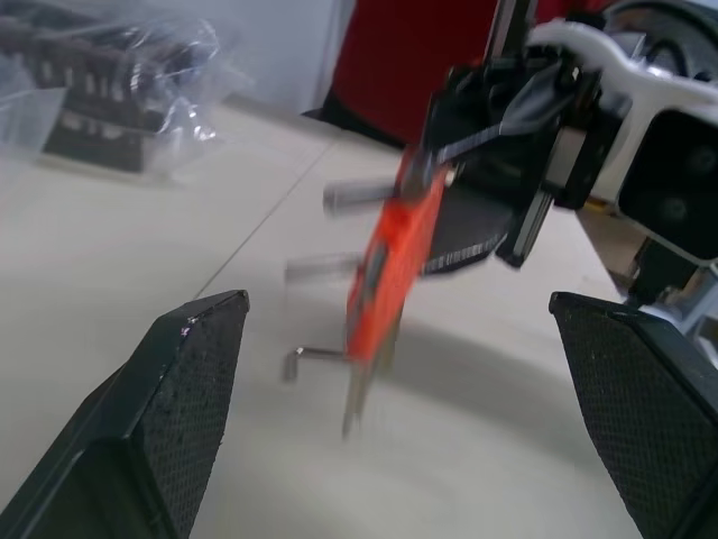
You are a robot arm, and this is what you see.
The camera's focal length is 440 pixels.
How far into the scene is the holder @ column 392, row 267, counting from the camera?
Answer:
Maybe 9.0 centimeters.
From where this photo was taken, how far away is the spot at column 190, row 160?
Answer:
47.3 centimeters or so.
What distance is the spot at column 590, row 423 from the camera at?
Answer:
It's about 8.5 centimeters away.
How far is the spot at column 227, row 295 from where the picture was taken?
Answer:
The depth is 9.3 centimeters.
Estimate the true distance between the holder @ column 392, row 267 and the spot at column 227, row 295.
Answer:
Looks like 3.5 centimeters.
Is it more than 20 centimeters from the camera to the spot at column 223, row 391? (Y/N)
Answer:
N
